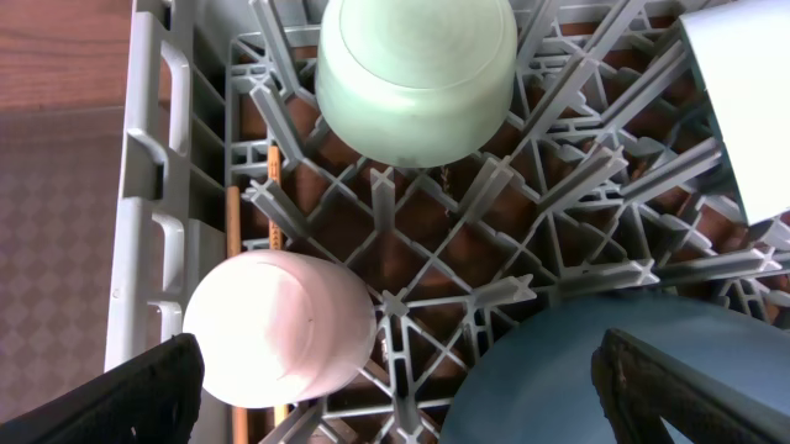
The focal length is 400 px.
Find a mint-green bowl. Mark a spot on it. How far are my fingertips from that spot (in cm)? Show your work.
Where the fingertips would meet: pixel (390, 367), depth ~ 9.5 cm
Mint-green bowl: pixel (414, 74), depth ~ 18.8 cm
Forward = object depth - fingertip depth = 18.8 - 9.5 = 9.3 cm
Right of the fingertips ~ 1.1 cm
Down from the fingertips ~ -10.3 cm
Total distance = sqrt(forward**2 + right**2 + down**2) = sqrt(9.3**2 + 1.1**2 + (-10.3)**2) = 13.9 cm
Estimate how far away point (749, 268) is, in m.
0.173
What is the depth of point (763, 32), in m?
0.173
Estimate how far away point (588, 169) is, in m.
0.198
